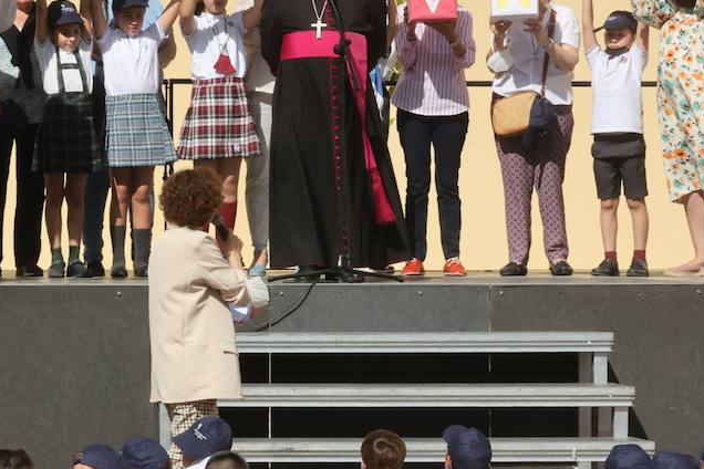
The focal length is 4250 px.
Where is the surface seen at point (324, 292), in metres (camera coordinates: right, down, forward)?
(-0.12, 0.26, 18.78)

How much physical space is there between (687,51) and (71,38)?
3.10 m

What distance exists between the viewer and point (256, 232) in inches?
856

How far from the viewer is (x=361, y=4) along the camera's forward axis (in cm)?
1890

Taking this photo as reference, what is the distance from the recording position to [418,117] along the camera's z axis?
2051cm

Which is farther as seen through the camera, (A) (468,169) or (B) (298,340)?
(A) (468,169)

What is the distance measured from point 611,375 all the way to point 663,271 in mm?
3197

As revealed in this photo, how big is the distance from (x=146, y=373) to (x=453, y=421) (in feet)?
4.60

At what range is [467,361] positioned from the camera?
63.0ft

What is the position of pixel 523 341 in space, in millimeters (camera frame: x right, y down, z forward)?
(730, 456, 18151)

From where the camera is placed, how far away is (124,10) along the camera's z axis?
1987 cm

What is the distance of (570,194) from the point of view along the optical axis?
30997 mm

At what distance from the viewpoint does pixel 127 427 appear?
18.5 metres

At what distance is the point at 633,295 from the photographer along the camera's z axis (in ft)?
62.0

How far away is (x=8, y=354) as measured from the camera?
18384 mm

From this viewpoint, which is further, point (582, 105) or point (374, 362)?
point (582, 105)

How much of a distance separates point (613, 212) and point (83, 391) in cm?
379

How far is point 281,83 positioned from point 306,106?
0.76ft

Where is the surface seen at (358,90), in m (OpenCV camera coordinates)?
(0.03, -0.65, 19.07)

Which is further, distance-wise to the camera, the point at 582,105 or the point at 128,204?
the point at 582,105

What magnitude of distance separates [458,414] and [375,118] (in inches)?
57.3
